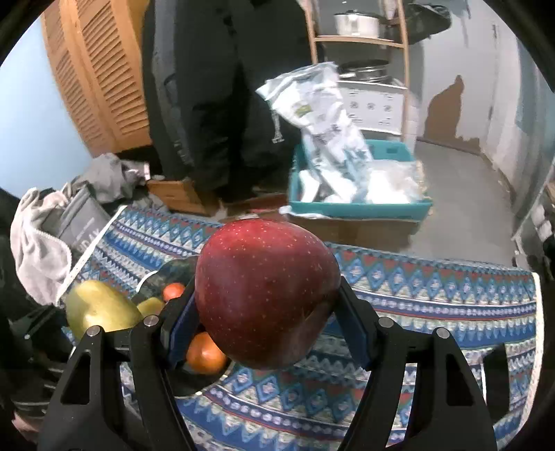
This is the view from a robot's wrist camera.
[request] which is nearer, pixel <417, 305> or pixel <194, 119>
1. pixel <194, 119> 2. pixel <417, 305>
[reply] 2.
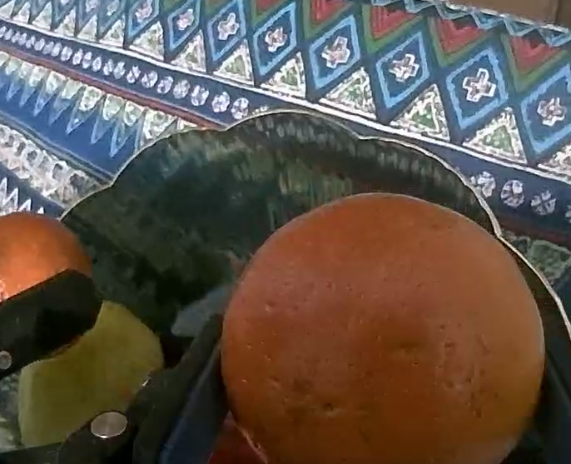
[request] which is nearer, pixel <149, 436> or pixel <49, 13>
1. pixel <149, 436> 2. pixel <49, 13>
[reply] 1.
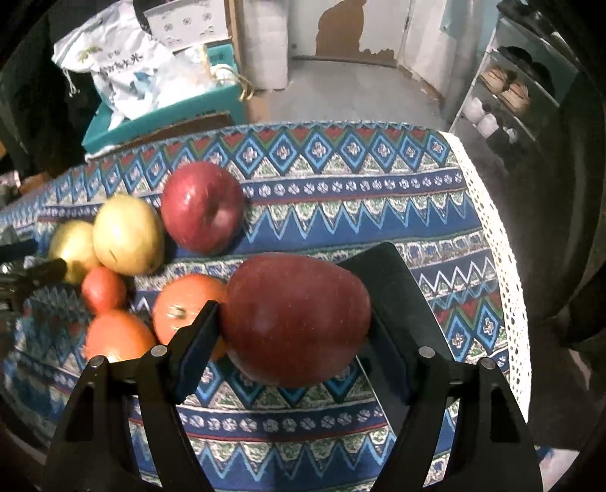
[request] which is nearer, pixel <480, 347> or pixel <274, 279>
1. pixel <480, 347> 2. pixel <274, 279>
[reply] 2.
